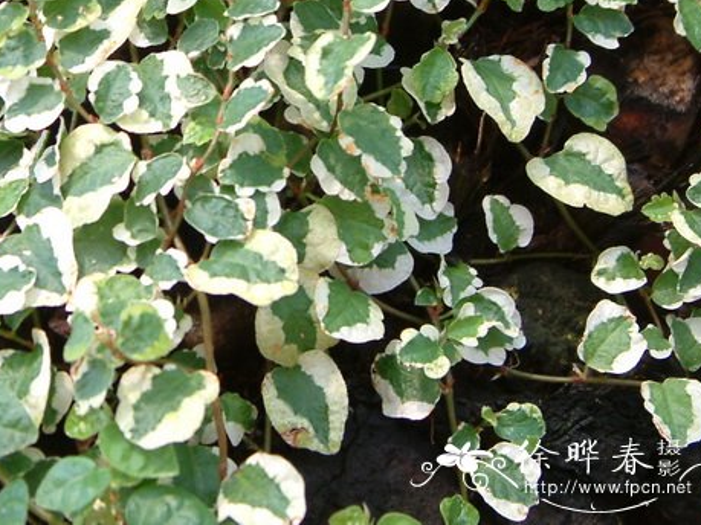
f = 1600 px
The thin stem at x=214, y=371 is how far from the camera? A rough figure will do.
approximately 0.42 m
